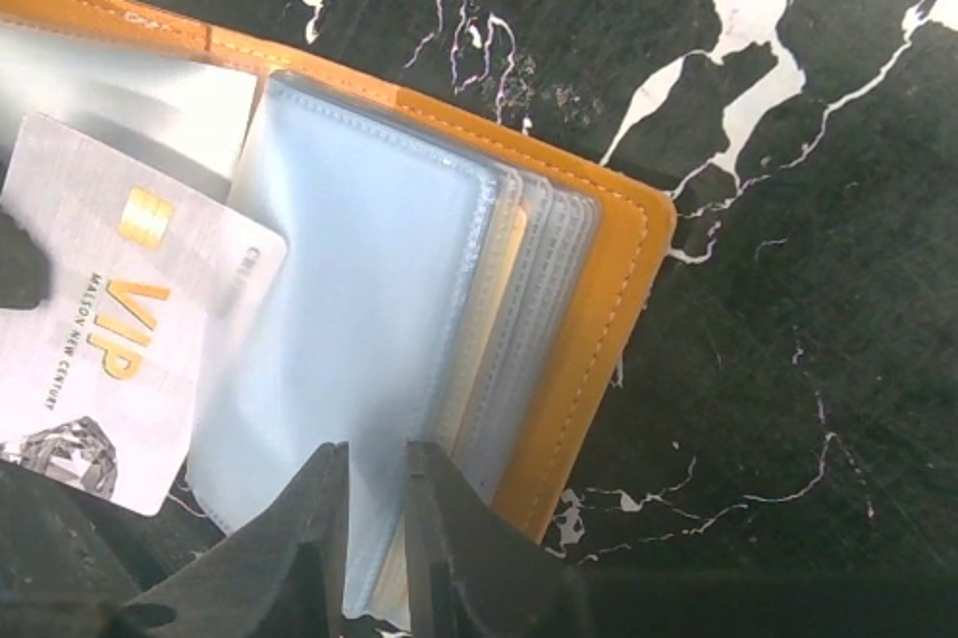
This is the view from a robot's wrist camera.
Input: Estimate how far the white credit card at pixel (81, 376) sits to the left or right of the gripper tips.
A. 63 millimetres to the right B. 63 millimetres to the left
Output: B.
Input: how far do the fingers have to go forward to get to the white credit card at pixel (81, 376)
A. 31 millimetres B. 20 millimetres
Output: A.
